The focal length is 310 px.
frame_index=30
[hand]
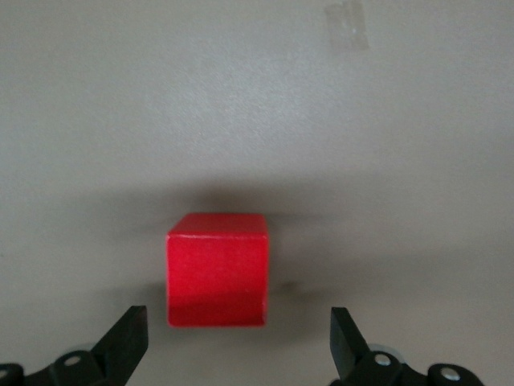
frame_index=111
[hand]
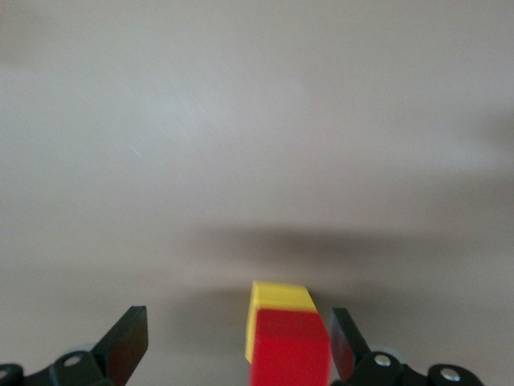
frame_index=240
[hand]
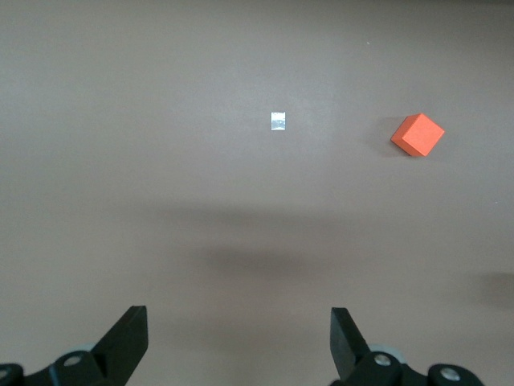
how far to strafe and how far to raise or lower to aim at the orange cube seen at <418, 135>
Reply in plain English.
Along its own axes, the gripper should go toward the orange cube seen at <418, 135> by 25.9 centimeters to the right and 12.9 centimeters up.
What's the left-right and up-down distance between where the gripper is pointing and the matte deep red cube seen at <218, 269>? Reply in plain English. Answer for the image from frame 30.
For the TCP to aim directly at the matte deep red cube seen at <218, 269>, the required in-plane correction is 0.9 centimeters to the left and 3.0 centimeters up.
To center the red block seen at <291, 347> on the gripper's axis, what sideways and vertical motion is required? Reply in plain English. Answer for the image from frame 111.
In the wrist camera view, aligning the jaws with the red block seen at <291, 347> takes a move of 2.9 centimeters to the right and 3.1 centimeters down.
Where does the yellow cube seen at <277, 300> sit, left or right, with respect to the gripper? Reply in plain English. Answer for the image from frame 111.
Relative to my fingers, the yellow cube seen at <277, 300> is on my right.
